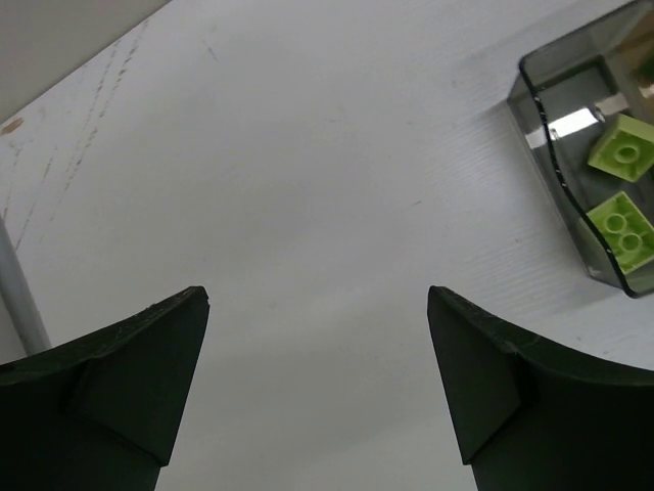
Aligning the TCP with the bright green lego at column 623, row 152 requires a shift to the right.
